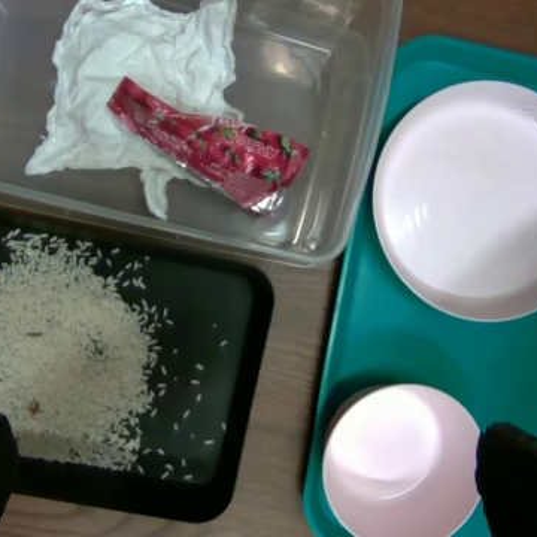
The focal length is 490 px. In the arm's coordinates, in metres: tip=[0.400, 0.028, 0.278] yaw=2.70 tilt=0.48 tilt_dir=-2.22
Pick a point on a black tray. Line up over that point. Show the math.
Black tray: at (215, 293)
Spot straight below the gripper: (209, 318)
Gap right in the image ≈ 0.004 m
Gap up in the image ≈ 0.019 m
Image right, in the arm's axes = (cos(yaw), sin(yaw)) = (cos(2.70), sin(2.70)) = (-0.904, 0.427)
Image up, in the arm's axes = (-sin(yaw), cos(yaw)) = (-0.427, -0.904)
Move = gap right × image right + gap up × image up = 0.004 × (-0.904, 0.427) + 0.019 × (-0.427, -0.904) = (-0.012, -0.015) m
Target = tip + move = (0.400, 0.028) + (-0.012, -0.015) = (0.388, 0.013) m
Distance to move = √((-0.012)² + (-0.015)²) = 0.019 m
Lined up before the move (within 0.02 m)? 0.019 < 0.02, so yes
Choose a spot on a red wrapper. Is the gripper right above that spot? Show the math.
Red wrapper: at (245, 158)
Spot straight below the gripper: (209, 318)
Gap right in the image ≈ 0.023 m
Gap up in the image ≈ 0.114 m
Image right, in the arm's axes = (cos(yaw), sin(yaw)) = (cos(2.70), sin(2.70)) = (-0.904, 0.427)
Image up, in the arm's axes = (-sin(yaw), cos(yaw)) = (-0.427, -0.904)
Move = gap right × image right + gap up × image up = 0.023 × (-0.904, 0.427) + 0.114 × (-0.427, -0.904) = (-0.069, -0.093) m
Target = tip + move = (0.400, 0.028) + (-0.069, -0.093) = (0.331, -0.065) m
Distance to move = √((-0.069)² + (-0.093)²) = 0.116 m
Lined up (within 0.02 m)? 0.116 ≥ 0.02, so no
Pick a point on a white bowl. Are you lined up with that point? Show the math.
White bowl: at (488, 188)
Spot straight below the gripper: (209, 318)
Gap right in the image ≈ 0.225 m
Gap up in the image ≈ 0.105 m
Image right, in the arm's axes = (cos(yaw), sin(yaw)) = (cos(2.70), sin(2.70)) = (-0.904, 0.427)
Image up, in the arm's axes = (-sin(yaw), cos(yaw)) = (-0.427, -0.904)
Move = gap right × image right + gap up × image up = 0.225 × (-0.904, 0.427) + 0.105 × (-0.427, -0.904) = (-0.248, 0.001) m
Target = tip + move = (0.400, 0.028) + (-0.248, 0.001) = (0.152, 0.029) m
Distance to move = √((-0.248)² + 0.001²) = 0.248 m
Lined up (within 0.02 m)? 0.248 ≥ 0.02, so no
